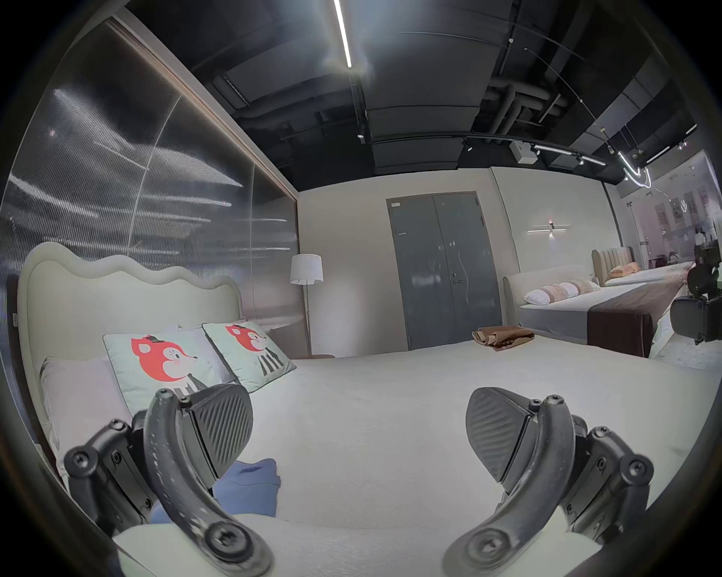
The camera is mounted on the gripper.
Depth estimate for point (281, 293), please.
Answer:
7.7 ft.
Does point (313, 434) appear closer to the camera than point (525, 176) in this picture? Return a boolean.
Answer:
True
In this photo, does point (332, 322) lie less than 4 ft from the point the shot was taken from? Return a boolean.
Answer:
False
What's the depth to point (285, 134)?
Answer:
9.3 ft.
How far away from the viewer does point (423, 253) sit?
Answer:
9.5 ft.
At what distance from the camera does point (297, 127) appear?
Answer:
9.0 ft.
